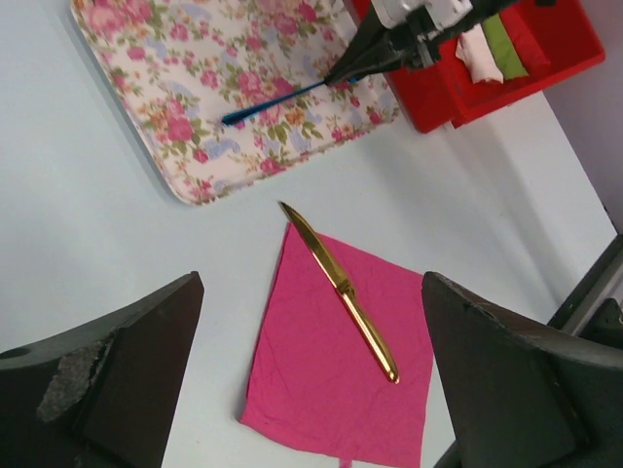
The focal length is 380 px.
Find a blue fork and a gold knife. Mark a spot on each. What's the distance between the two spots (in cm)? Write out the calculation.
Blue fork: at (282, 98), depth ~ 40.2 cm
Gold knife: at (341, 289), depth ~ 38.5 cm
Gap in the image plane ~ 20.8 cm
Depth gap = 40.2 - 38.5 = 1.7 cm
Total distance = sqrt(gap in the image plane**2 + depth gap**2) = sqrt(20.8**2 + 1.7**2) = 20.9 cm
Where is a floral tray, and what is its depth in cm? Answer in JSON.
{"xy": [156, 88], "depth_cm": 34.4}
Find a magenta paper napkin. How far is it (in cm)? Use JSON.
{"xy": [341, 361], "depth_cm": 36.9}
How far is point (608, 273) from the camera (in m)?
0.64
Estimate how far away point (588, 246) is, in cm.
62.8
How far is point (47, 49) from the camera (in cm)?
31.1
